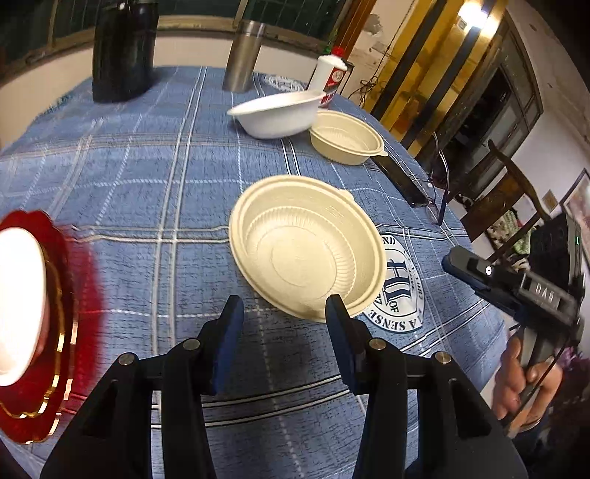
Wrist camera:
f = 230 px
The camera sees the cream bowl at (308, 251) at a depth of 0.224m.
Between the cream bowl at (308, 251) and the surface at (138, 325), the distance is 0.168m.
The camera depth at the surface at (178, 245) is 0.188m.
